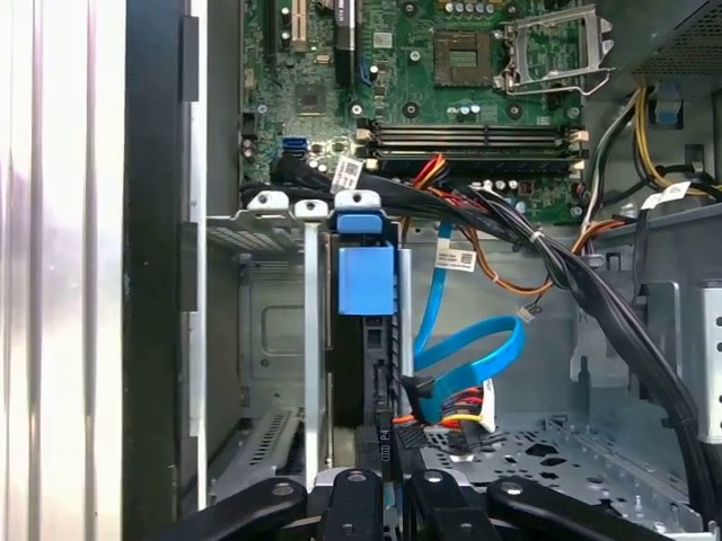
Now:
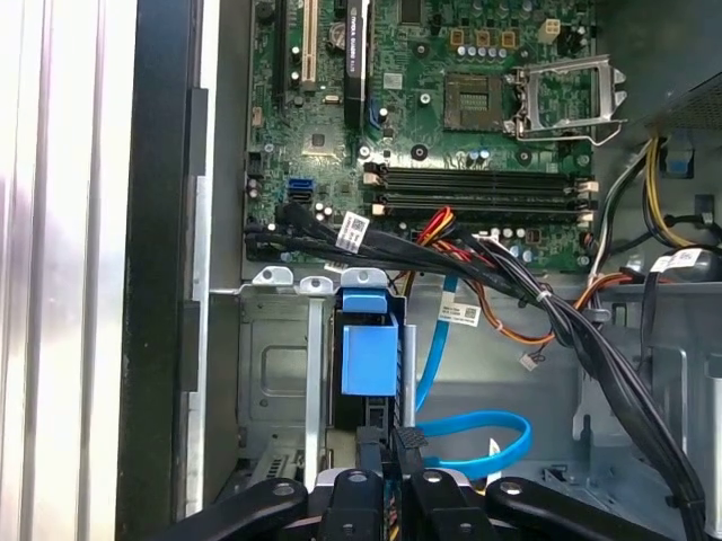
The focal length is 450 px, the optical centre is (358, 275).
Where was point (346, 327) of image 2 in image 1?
[342, 249]
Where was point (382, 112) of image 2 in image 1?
[373, 69]
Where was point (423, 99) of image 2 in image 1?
[413, 57]
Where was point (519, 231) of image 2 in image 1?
[512, 183]
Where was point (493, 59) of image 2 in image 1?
[481, 15]
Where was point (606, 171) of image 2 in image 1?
[596, 124]
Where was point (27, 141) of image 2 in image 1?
[22, 111]
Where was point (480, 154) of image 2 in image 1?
[471, 109]
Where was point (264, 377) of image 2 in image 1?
[264, 337]
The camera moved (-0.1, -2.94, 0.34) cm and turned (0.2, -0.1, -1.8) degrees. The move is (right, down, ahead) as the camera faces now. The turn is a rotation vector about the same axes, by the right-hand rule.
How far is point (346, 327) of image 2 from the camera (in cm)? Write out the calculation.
Match in image 1: (342, 249)
Lens distortion: small
Corrected for the turn = (342, 249) rotated by (-0.2, 0.1, 1.8) degrees = (344, 250)
Disparity in y = 250 − 327 = -77 px
Pixels from centre = 250 − 275 = -25 px
Depth = (focal length × move down − pixels from centre × move ahead) ÷ disparity = (450 × (-2.94) − (-25) × 0.34) ÷ (-77) = (-1323 − (-8.5)) ÷ (-77) = -1314.5 ÷ (-77) = 17.1 cm
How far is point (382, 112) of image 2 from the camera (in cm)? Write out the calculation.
Match in image 1: (373, 69)
Lens distortion: small
Corrected for the turn = (373, 69) rotated by (-0.2, 0.1, 1.8) degrees = (380, 71)
Disparity in y = 71 − 112 = -41 px
Pixels from centre = 71 − 275 = -204 px
Depth = (focal length × move down − pixels from centre × move ahead) ÷ disparity = (450 × (-2.94) − (-204) × 0.34) ÷ (-41) = (-1323 − (-69.36)) ÷ (-41) = -1253.64 ÷ (-41) = 30.6 cm
